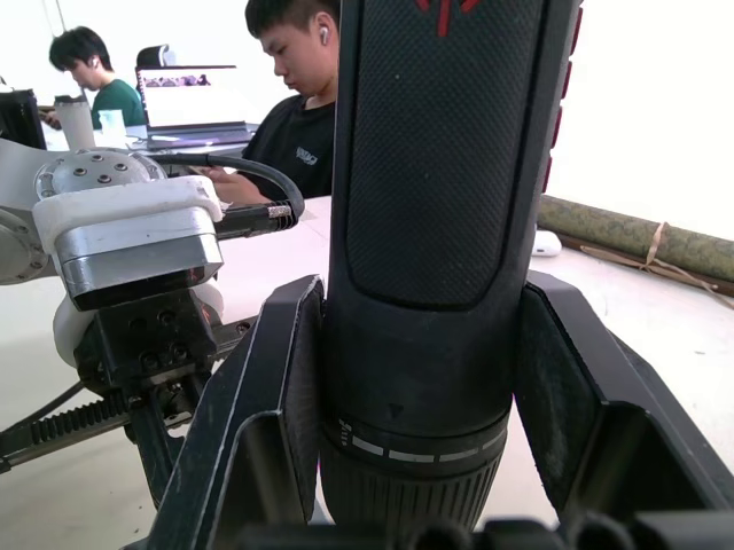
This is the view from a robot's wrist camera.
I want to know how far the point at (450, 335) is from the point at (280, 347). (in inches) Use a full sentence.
Going straight from the point at (450, 335) to the point at (280, 347) covers 1.1in.

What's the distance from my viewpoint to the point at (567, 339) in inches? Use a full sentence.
Along the camera's viewing axis, the point at (567, 339) is 2.6in out.

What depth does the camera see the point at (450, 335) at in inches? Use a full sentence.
The range from the camera to the point at (450, 335) is 2.9in.

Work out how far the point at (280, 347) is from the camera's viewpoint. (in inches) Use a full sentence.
The point at (280, 347) has a depth from the camera of 2.7in.

